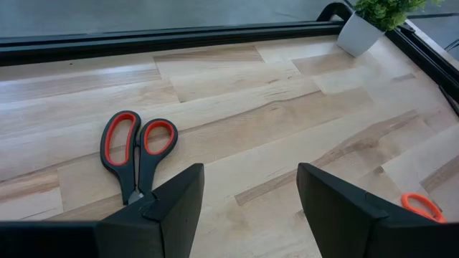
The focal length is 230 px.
### Suppose a robot drags the red-and-black scissors at pixel (123, 168) a little to the left. Relative to the image, is that toward the centre or away from the centre?
away from the centre

### When passing the orange scissors at pixel (426, 200) over to the red-and-black scissors at pixel (123, 168), does the object travel leftward in the photo?
yes

### Going to the orange scissors at pixel (426, 200) and then back again, does the gripper move rightward first, in the camera's view?
yes

